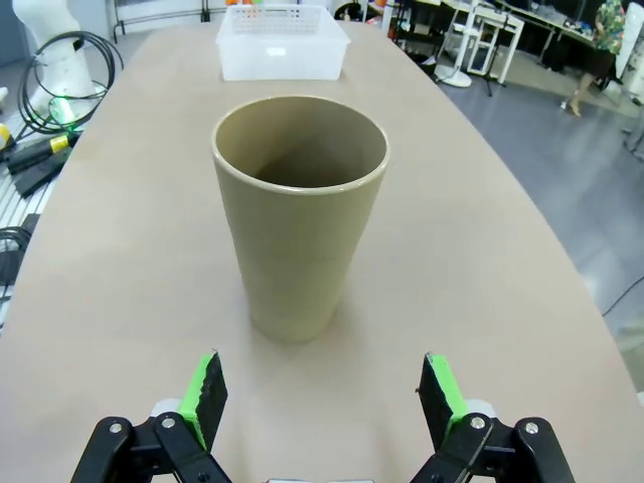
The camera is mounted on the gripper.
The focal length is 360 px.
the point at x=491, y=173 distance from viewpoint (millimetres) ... 439
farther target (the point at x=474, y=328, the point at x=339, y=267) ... point at x=474, y=328
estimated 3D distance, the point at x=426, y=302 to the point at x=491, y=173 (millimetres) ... 241
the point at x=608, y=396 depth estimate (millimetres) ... 249
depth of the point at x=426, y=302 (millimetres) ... 303
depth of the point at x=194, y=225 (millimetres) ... 334
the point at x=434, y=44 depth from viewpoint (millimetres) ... 2436
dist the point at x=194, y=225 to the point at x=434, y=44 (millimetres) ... 2822
